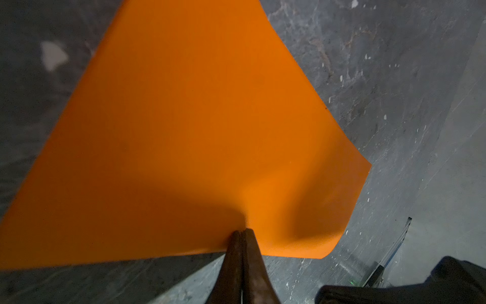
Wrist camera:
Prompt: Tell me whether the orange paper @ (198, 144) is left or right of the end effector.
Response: left

